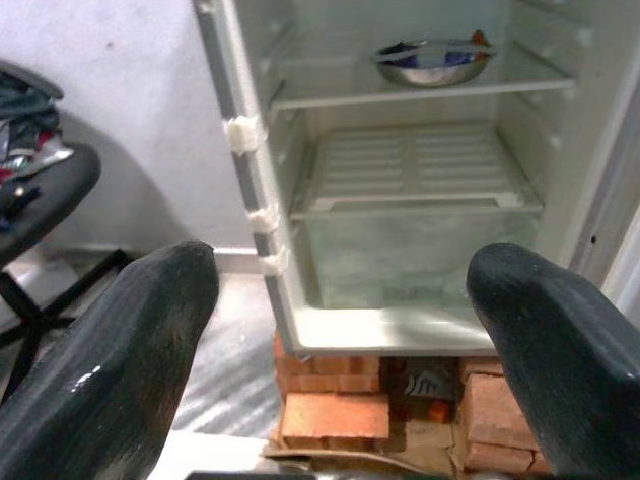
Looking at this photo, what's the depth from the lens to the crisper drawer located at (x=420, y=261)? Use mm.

714 mm

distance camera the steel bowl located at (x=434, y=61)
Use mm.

531 mm

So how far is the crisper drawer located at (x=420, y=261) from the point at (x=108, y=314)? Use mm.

682 mm

